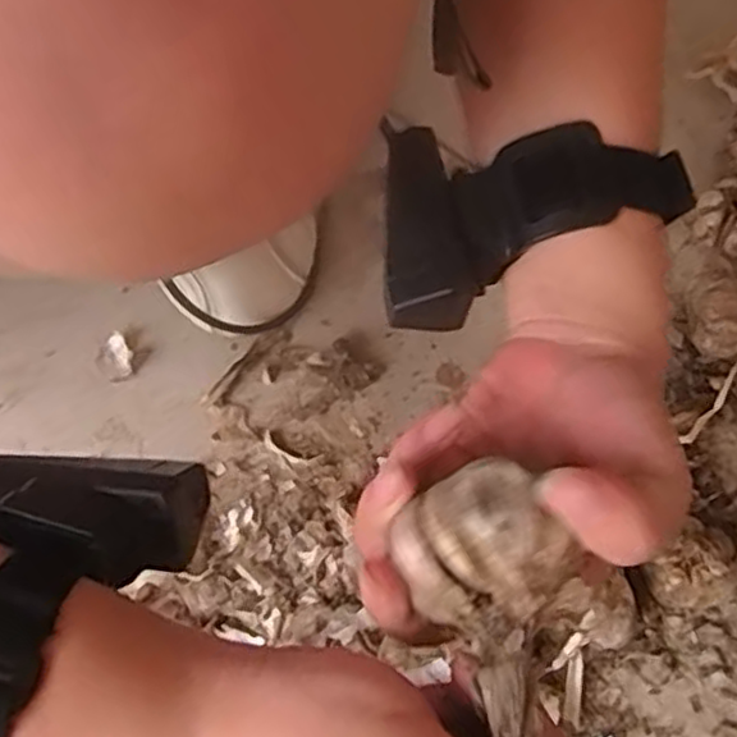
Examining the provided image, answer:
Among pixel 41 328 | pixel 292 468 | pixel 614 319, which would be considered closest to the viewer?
pixel 614 319

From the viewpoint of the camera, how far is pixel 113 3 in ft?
0.467

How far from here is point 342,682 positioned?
21.2 centimetres

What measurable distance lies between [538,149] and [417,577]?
149 mm

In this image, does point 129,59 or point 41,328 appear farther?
point 41,328

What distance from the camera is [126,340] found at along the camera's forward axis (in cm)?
51.0

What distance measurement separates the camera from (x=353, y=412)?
1.590 ft

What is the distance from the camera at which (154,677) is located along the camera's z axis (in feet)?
0.720

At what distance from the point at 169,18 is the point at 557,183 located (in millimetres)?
162

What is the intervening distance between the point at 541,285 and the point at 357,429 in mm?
220

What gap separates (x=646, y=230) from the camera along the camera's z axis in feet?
0.895

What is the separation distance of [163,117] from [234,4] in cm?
2.4

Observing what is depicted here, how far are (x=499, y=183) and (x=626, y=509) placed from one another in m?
0.130

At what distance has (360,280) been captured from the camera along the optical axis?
1.686 feet

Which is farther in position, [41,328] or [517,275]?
[41,328]

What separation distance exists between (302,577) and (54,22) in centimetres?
35.1

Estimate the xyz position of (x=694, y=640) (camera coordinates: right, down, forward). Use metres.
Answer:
(0.171, 0.143, 0.418)

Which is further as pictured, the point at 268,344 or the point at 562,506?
the point at 268,344

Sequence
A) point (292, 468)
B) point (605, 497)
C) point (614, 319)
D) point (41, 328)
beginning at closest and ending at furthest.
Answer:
point (605, 497) < point (614, 319) < point (292, 468) < point (41, 328)

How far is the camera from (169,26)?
0.485 feet

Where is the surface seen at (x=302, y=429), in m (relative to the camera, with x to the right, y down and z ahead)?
(-0.036, 0.036, 0.485)

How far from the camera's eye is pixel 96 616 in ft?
0.767

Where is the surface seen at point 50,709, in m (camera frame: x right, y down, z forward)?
(-0.077, 0.084, 0.211)
